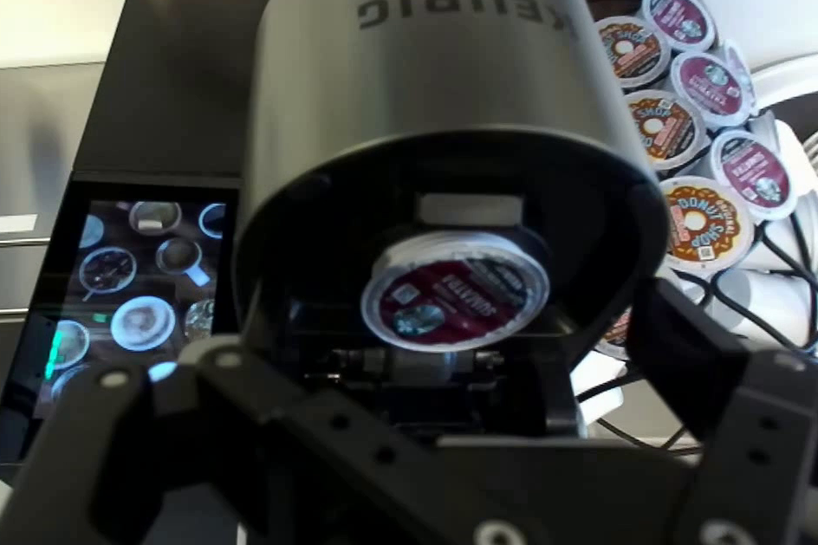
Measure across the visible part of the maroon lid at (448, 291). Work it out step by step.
Actual size ≈ 5.1 cm
Opposite edges: (363, 291), (549, 291)
Apparent size = 549 - 363 = 186 px
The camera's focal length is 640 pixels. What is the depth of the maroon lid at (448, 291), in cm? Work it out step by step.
Distance from the camera = focal length × actual size / apparent size = 640 × 5.1 / 186 = 17.5 cm
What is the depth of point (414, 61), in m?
0.150
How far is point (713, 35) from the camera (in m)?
0.412
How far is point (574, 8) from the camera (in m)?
0.175
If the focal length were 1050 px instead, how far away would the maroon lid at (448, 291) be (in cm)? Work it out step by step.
Distance from the camera = focal length × actual size / apparent size = 1050 × 5.1 / 186 = 28.8 cm
